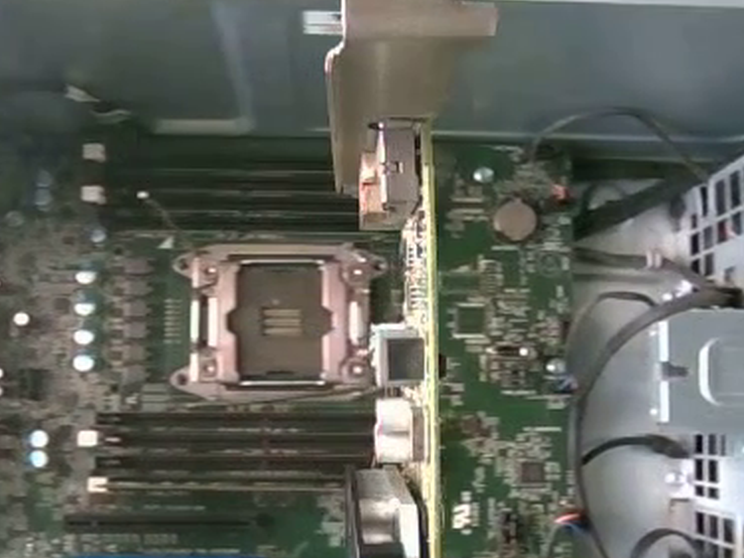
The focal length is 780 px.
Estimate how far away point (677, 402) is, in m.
0.303
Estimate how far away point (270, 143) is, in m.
0.381
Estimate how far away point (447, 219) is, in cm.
38.5
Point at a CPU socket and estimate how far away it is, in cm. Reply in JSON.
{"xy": [282, 310], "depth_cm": 37.6}
